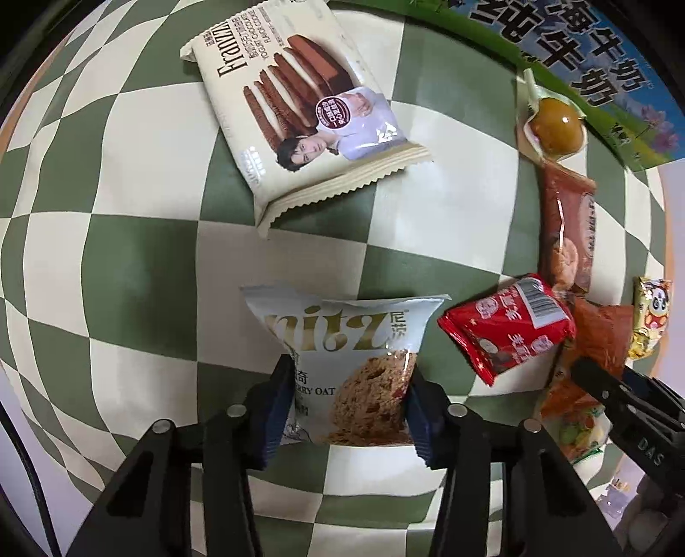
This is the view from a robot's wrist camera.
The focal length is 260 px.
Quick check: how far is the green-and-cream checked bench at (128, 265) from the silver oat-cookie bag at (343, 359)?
0.119 meters
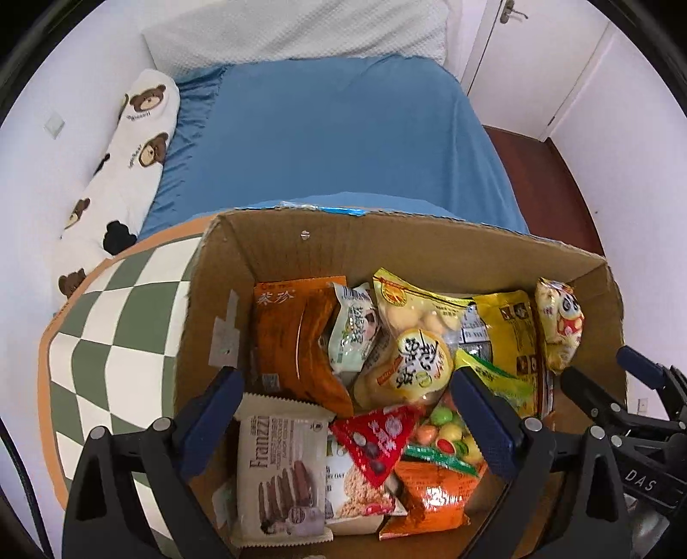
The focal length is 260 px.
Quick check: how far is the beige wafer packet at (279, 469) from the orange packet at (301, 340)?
0.089 meters
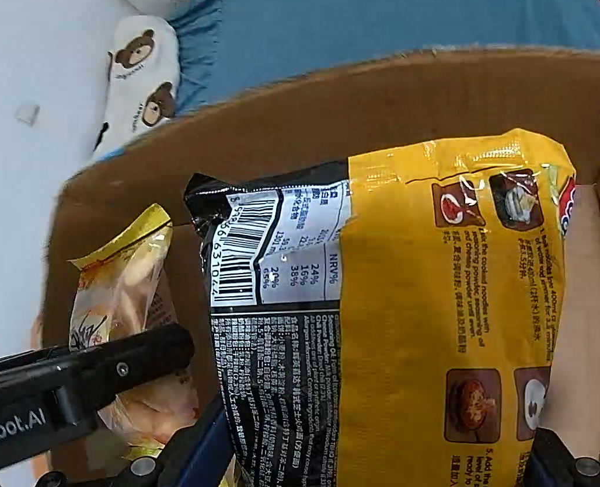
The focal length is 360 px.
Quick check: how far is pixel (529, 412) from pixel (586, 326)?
0.128 meters
